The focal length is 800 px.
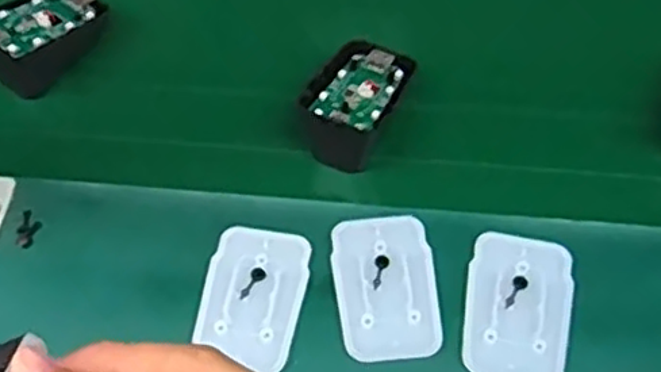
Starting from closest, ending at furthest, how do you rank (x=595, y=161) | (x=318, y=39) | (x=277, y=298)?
(x=277, y=298), (x=595, y=161), (x=318, y=39)

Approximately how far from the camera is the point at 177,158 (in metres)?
0.420

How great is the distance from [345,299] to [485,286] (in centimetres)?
6.3

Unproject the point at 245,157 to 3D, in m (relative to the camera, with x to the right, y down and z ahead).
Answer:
(-0.045, -0.015, 0.418)

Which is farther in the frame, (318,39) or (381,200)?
(318,39)

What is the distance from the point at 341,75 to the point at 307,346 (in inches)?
5.59

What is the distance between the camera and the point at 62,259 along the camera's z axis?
37.5cm

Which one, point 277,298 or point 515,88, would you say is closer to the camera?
point 277,298

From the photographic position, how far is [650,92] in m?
0.428

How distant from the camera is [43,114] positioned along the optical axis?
42.9cm

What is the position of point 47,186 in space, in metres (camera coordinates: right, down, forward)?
(-0.142, 0.000, 0.397)

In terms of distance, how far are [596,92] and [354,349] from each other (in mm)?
196

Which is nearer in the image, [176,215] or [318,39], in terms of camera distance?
[176,215]

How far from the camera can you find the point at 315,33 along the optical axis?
1.472 feet

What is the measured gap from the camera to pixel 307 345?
347 millimetres

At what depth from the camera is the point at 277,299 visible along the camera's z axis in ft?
1.172

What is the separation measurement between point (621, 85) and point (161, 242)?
0.835ft

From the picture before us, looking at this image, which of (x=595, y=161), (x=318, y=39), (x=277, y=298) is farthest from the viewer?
(x=318, y=39)

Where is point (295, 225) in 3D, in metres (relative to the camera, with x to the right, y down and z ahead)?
(-0.017, 0.019, 0.379)

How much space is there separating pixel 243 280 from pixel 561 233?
14.9 cm

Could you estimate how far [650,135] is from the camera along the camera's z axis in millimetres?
415

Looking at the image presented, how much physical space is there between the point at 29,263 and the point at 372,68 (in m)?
0.195

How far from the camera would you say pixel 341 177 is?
0.403 meters
